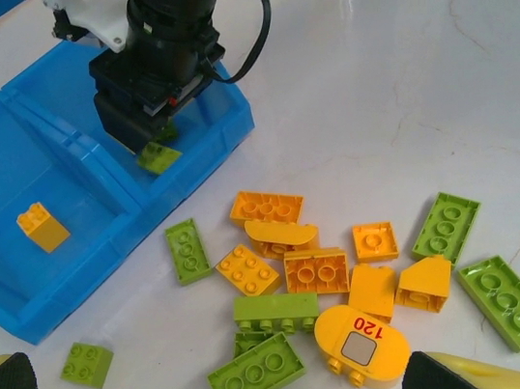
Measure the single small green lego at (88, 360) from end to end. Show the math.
Actual span ≈ 3.3 cm
Opposite edges: (80, 384), (94, 344)
Span in pixels = √((94 - 80)² + (384 - 344)²) = 42 px
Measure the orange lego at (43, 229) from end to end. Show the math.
Actual span ≈ 4.9 cm
Opposite edges: (26, 212), (59, 245)
Span in pixels = √((59 - 26)² + (245 - 212)²) = 47 px
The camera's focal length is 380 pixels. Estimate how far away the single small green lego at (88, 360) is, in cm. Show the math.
Depth = focal length × actual span / span in pixels = 380 × 3.3 / 42 = 29.9 cm
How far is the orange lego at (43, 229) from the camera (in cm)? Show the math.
Depth = focal length × actual span / span in pixels = 380 × 4.9 / 47 = 39.6 cm
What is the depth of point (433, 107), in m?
0.385
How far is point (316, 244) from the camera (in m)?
0.326
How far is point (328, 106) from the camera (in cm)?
42.7
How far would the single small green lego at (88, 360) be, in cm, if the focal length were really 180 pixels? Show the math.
Depth = focal length × actual span / span in pixels = 180 × 3.3 / 42 = 14.1 cm
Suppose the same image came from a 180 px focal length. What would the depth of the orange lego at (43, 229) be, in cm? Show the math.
Depth = focal length × actual span / span in pixels = 180 × 4.9 / 47 = 18.8 cm
